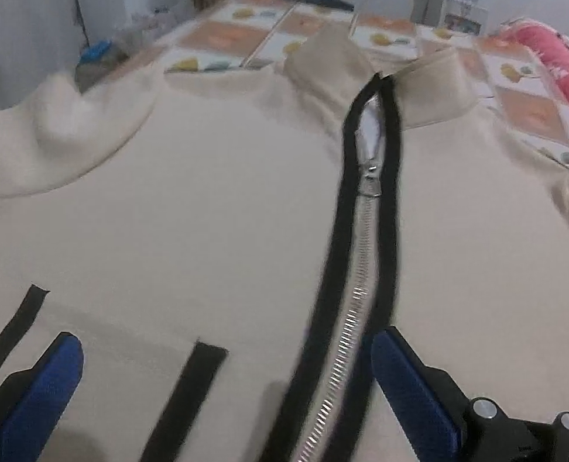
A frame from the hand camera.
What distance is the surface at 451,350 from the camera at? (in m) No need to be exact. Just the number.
0.16
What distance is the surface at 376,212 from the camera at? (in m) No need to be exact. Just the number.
0.22
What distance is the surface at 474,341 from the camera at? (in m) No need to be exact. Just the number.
0.17
